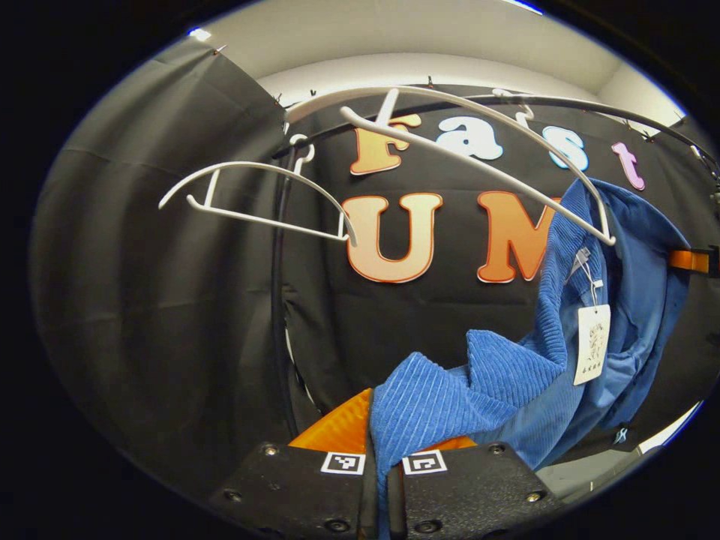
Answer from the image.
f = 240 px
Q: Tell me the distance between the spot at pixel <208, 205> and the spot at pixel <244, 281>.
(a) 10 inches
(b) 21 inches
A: b
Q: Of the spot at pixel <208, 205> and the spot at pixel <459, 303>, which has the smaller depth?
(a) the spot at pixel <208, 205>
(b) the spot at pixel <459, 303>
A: a
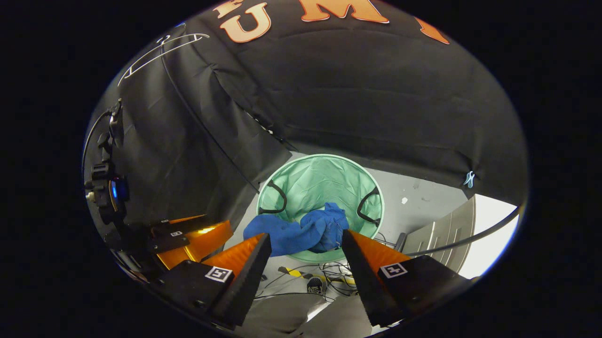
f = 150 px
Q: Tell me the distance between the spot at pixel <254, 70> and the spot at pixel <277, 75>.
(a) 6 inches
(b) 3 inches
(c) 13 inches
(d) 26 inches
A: a
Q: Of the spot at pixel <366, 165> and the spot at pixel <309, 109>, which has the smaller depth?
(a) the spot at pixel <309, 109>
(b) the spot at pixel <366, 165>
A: a
